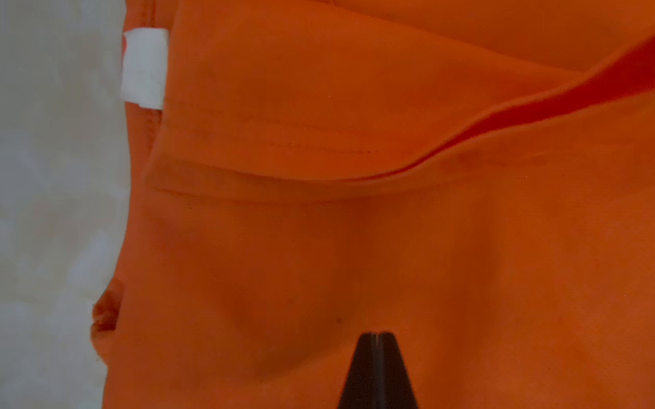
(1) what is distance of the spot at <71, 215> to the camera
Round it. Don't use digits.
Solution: fifteen centimetres
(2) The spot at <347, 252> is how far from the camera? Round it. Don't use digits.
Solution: twelve centimetres
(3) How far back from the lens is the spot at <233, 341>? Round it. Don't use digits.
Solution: fourteen centimetres
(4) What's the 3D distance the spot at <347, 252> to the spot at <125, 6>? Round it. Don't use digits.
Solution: twelve centimetres
